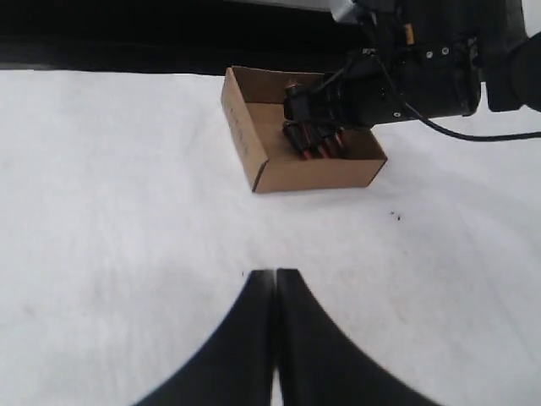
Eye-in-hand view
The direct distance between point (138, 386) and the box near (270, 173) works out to 21.7 cm.
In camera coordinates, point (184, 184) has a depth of 42.3 cm.
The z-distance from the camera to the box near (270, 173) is 41.9 cm.
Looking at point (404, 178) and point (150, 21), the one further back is point (150, 21).
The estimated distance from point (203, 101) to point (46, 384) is 34.0 cm.
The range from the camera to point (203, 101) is 51.6 cm.
